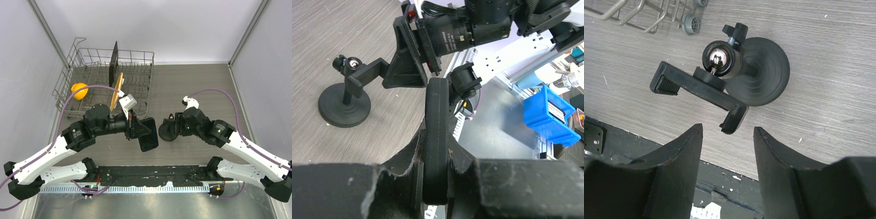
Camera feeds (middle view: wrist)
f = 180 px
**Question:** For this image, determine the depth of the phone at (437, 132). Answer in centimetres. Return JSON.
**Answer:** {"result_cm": 9.5}

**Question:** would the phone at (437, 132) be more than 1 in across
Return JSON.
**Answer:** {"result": false}

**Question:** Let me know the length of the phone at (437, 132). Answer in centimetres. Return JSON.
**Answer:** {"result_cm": 6.9}

